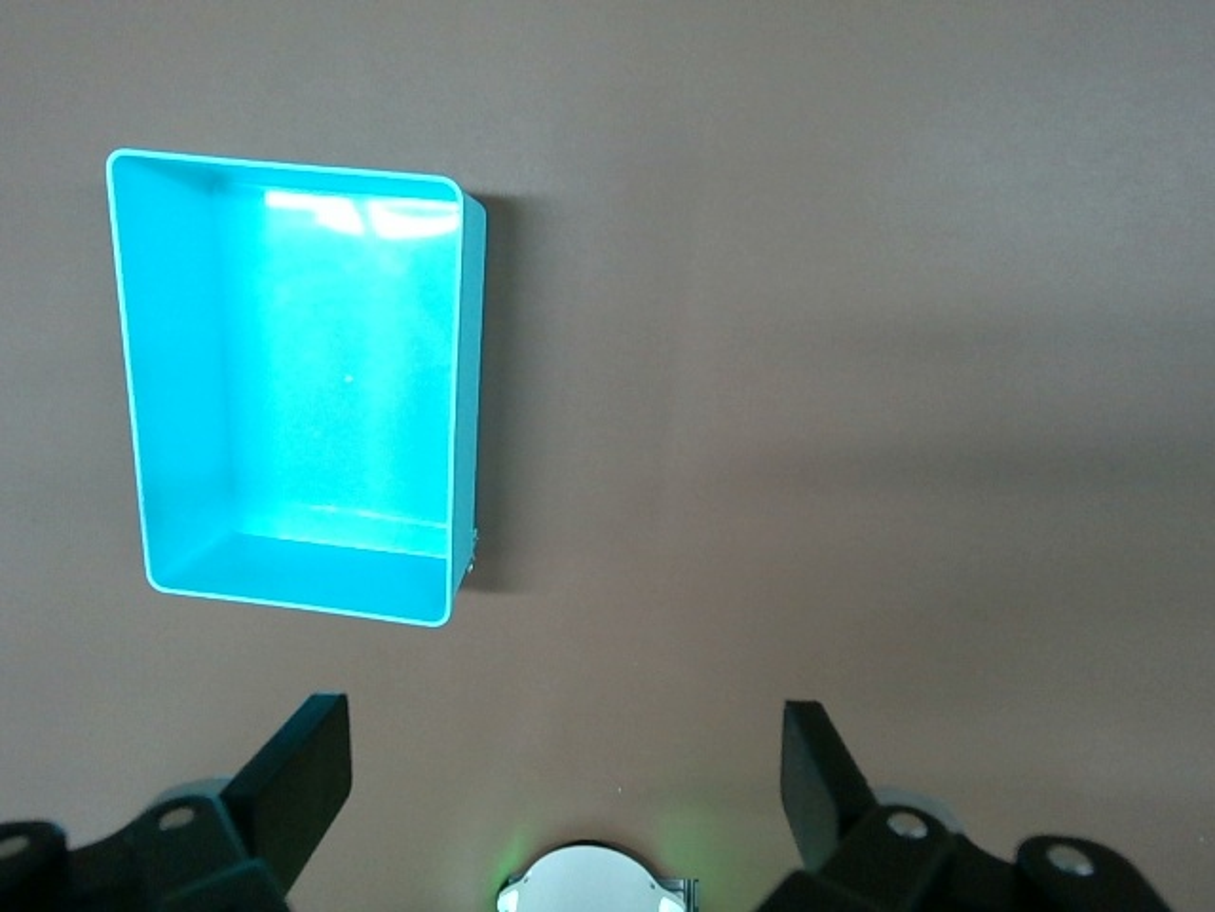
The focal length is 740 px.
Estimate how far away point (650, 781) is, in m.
0.701
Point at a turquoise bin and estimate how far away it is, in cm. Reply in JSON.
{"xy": [300, 299], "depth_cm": 59.9}
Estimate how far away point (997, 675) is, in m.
0.644
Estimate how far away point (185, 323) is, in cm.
57.2
